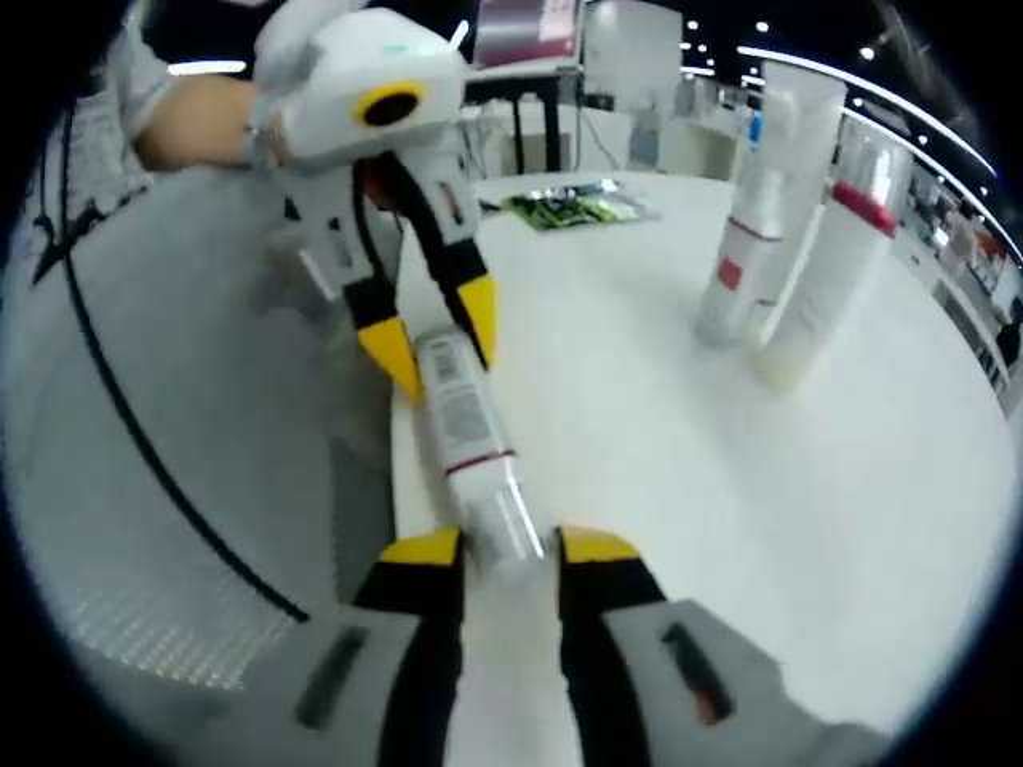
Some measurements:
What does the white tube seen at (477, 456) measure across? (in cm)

2.5 centimetres

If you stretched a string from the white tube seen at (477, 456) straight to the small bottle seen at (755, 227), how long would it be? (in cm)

16.8 centimetres

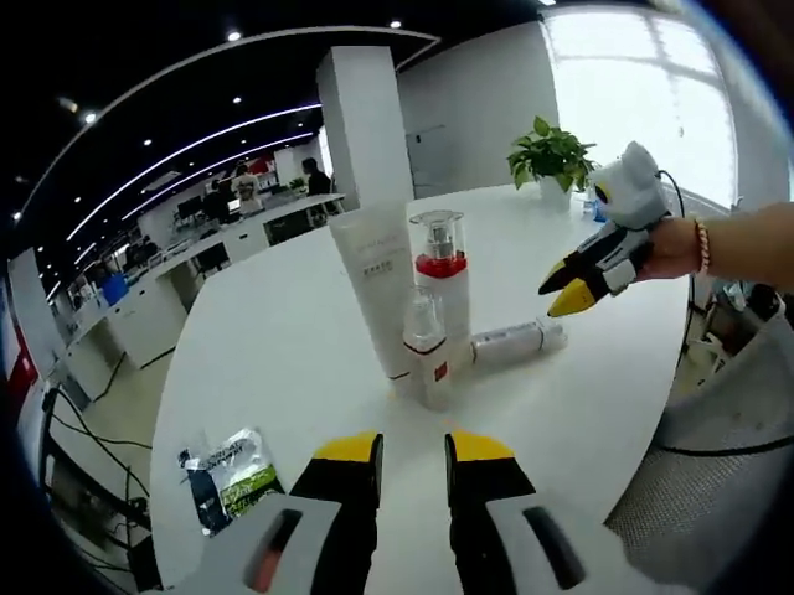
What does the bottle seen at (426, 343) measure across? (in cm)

3.3 centimetres

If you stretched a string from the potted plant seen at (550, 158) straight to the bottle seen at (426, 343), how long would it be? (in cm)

98.1 centimetres

